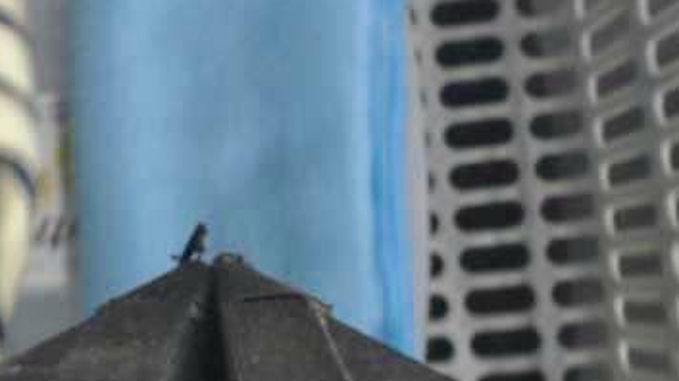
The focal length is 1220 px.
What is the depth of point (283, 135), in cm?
31.2
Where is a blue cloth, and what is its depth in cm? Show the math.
Location: (231, 106)
Edges: (69, 144), (404, 128)
Size in the image = sqrt((404 - 69)^2 + (144 - 128)^2) = 335 px
Physical size: about 8.8 cm
Distance from the camera = focal length * physical size / size in the image = 1220 * 8.8 / 335 = 32.0 cm
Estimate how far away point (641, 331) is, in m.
0.40
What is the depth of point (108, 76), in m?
0.32
